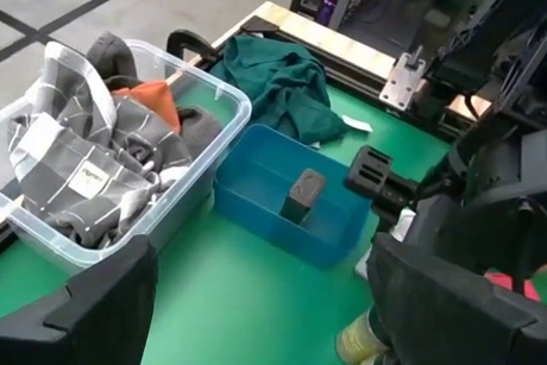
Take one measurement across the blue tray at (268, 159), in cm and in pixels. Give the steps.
Real span ~ 13.7 cm
Edges: (269, 240), (316, 151)
Span in the image = sqrt((316 - 269)**2 + (240 - 151)**2) = 101 px
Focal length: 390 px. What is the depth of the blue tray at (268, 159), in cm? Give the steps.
Depth = focal length * real span / span in the image = 390 * 13.7 / 101 = 52.9 cm
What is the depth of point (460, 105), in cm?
71.4
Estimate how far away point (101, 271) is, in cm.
8.0
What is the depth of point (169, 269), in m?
0.455
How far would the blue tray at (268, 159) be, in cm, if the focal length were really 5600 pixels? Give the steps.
Depth = focal length * real span / span in the image = 5600 * 13.7 / 101 = 759.6 cm
